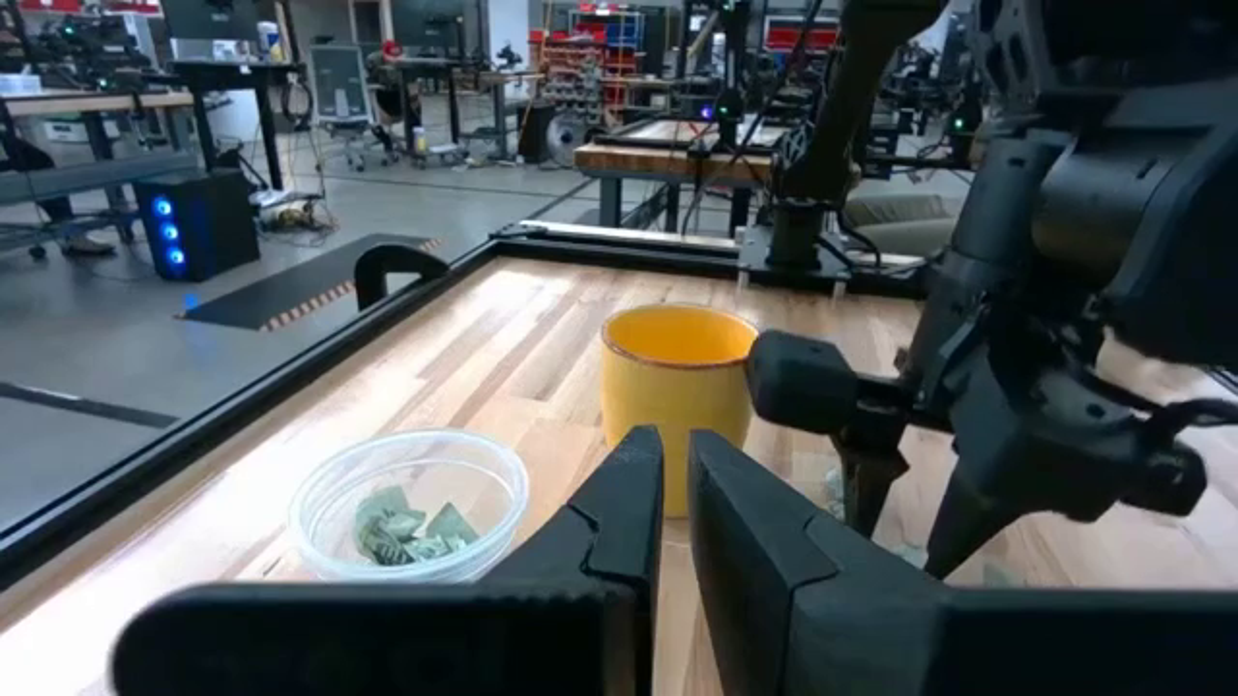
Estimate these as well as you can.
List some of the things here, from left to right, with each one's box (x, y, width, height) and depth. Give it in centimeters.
wooden workbench: [0, 259, 1238, 437], 54.3 cm
black computer tower: [133, 170, 126, 112], 299.1 cm
black floor mat: [178, 234, 261, 97], 293.6 cm
clear plastic bowl: [288, 429, 240, 155], 34.3 cm
green paper piece: [354, 485, 60, 68], 31.5 cm
green paper piece: [356, 516, 58, 50], 29.5 cm
green paper piece: [383, 510, 43, 33], 30.3 cm
green paper piece: [404, 537, 49, 26], 29.3 cm
green paper piece: [426, 503, 52, 40], 32.9 cm
yellow cup: [602, 304, 156, 212], 30.5 cm

